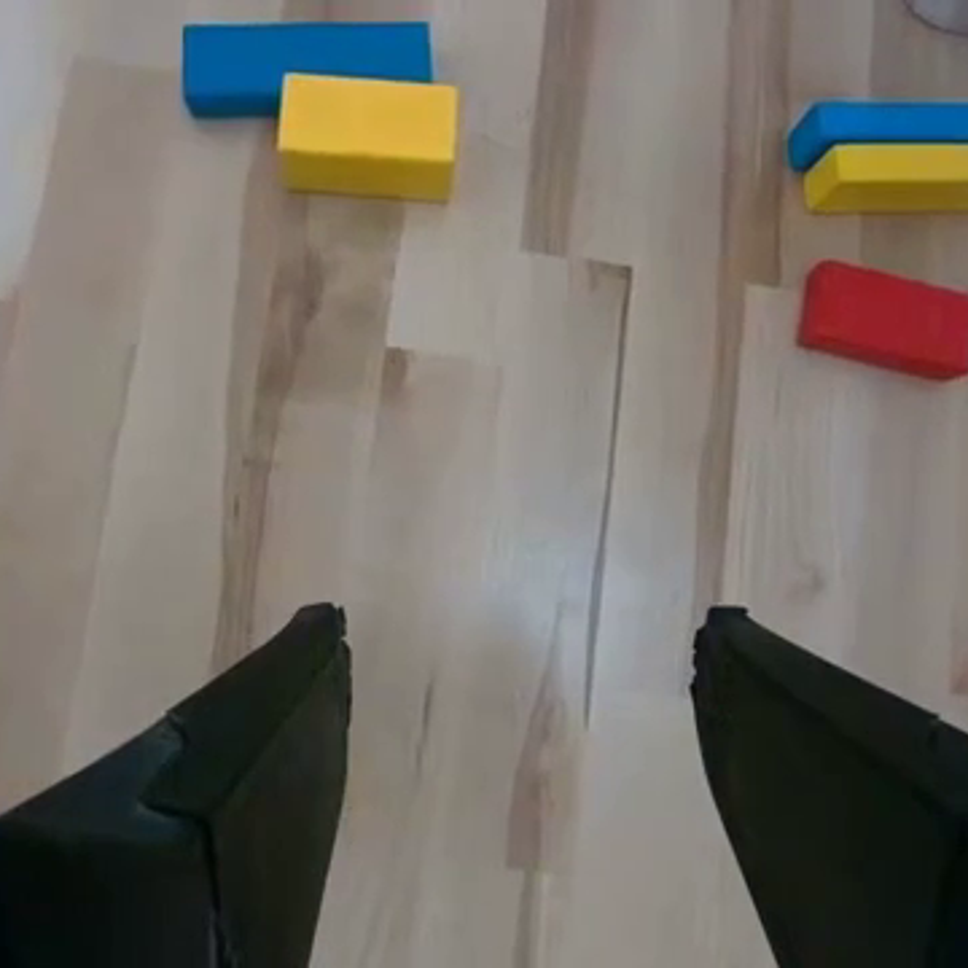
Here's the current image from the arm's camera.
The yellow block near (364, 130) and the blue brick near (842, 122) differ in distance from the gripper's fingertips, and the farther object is the blue brick.
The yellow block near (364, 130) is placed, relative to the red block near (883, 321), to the left in this shot.
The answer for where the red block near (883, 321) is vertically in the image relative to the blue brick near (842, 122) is down.
